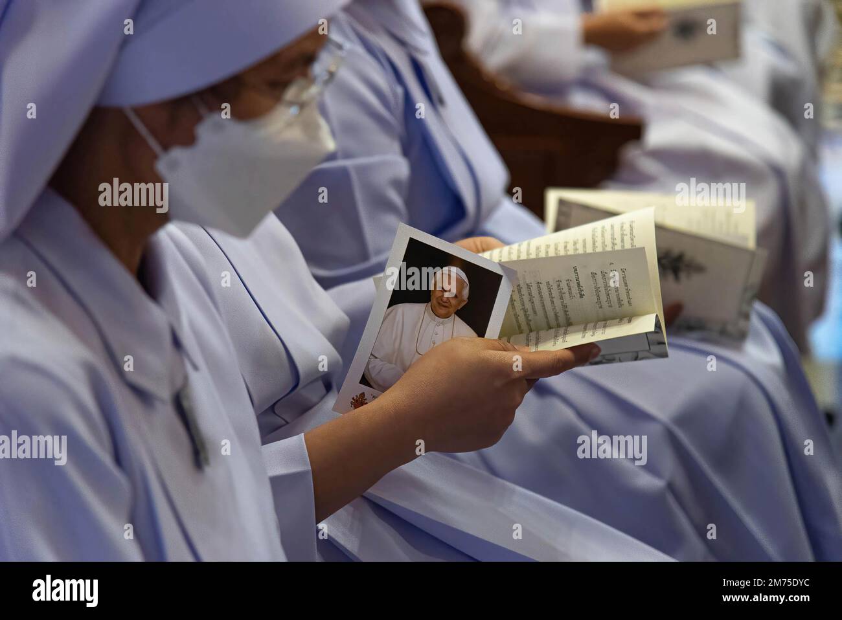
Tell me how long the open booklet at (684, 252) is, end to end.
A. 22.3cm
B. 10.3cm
A.
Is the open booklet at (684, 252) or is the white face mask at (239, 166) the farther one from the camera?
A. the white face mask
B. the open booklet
B.
